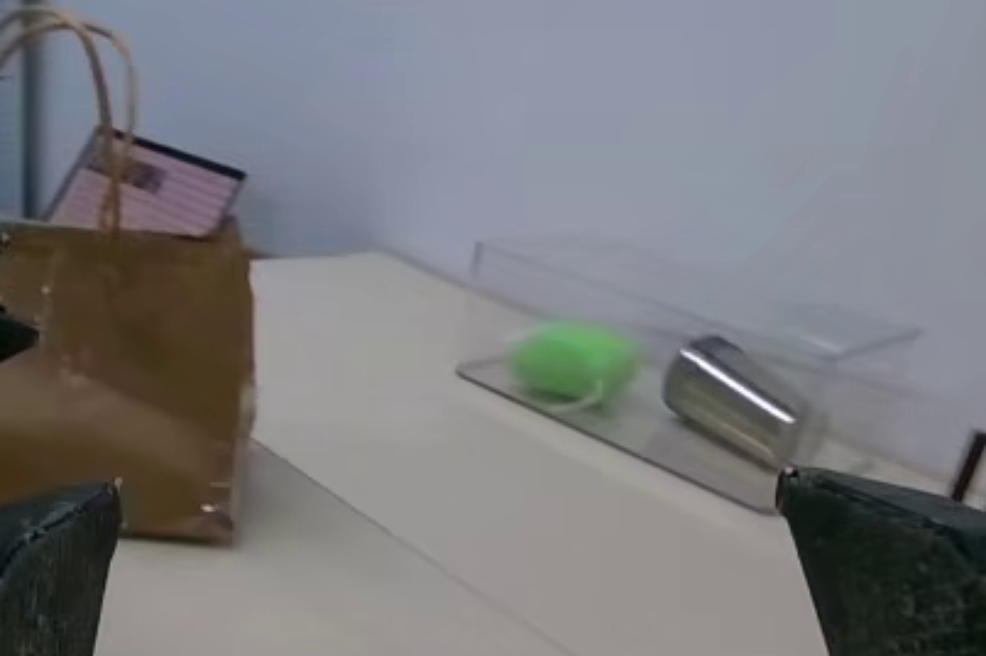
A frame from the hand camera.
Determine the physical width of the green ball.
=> 0.052 metres
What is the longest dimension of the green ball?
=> 0.085 metres
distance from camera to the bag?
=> 0.411 metres
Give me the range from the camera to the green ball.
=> 0.631 metres
